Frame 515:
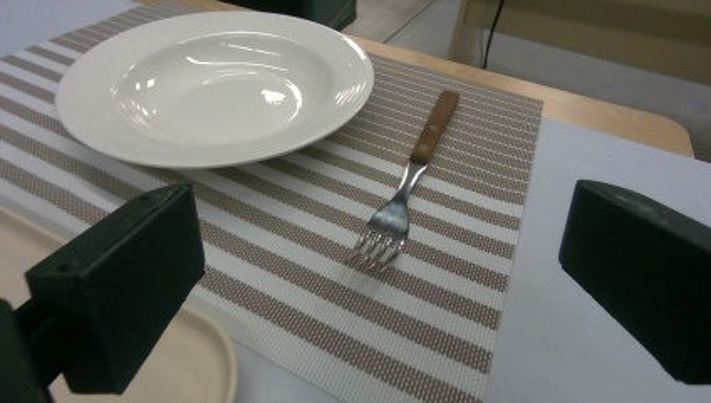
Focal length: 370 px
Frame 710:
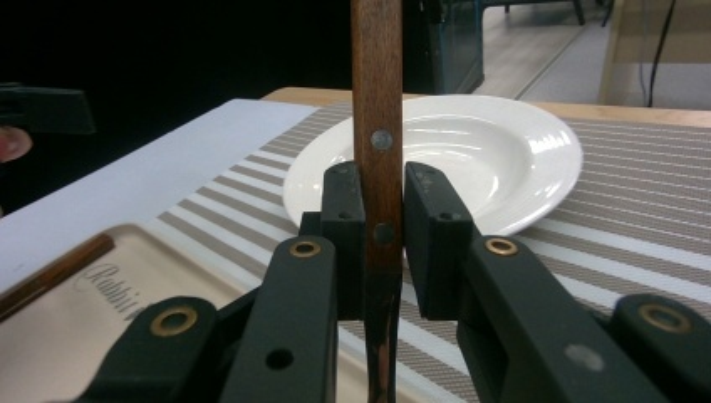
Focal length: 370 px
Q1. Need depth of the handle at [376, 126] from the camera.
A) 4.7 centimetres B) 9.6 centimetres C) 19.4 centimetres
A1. B

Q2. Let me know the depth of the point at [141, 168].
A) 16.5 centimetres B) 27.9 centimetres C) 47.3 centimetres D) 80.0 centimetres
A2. C

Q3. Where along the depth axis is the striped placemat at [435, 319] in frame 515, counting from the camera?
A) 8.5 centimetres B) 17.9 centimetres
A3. B

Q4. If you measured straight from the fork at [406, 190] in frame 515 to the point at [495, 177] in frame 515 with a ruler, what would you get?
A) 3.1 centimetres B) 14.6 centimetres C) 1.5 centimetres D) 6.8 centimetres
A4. D

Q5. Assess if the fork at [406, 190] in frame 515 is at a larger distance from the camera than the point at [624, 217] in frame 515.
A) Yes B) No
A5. A

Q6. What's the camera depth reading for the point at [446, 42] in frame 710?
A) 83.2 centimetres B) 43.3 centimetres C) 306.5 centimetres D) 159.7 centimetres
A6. D

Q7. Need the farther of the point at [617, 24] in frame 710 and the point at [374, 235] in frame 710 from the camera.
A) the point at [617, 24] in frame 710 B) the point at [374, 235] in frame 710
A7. A

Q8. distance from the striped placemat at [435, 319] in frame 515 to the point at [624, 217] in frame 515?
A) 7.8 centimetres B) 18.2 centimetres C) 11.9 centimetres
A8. C

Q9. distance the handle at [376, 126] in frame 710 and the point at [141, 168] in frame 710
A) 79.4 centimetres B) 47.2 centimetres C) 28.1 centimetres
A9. B

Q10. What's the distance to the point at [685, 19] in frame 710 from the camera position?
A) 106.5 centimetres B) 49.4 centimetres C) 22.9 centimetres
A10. A

